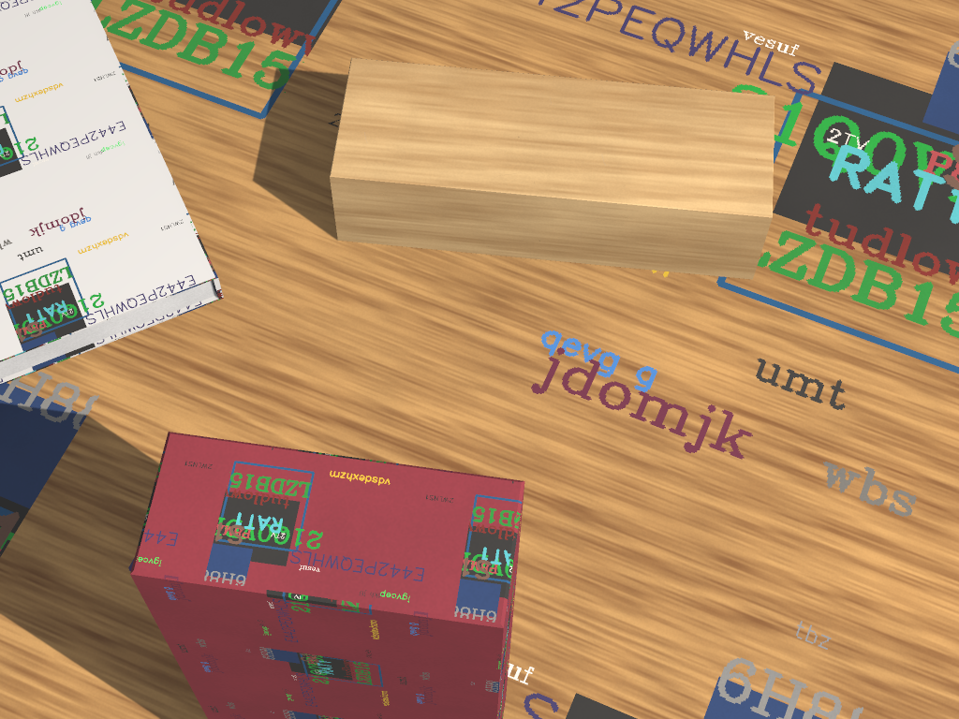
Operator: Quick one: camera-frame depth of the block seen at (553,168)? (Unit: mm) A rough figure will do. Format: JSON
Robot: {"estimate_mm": 591}
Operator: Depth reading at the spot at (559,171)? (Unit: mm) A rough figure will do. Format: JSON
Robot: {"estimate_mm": 590}
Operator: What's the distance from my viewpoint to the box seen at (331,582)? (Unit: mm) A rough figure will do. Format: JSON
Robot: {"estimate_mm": 362}
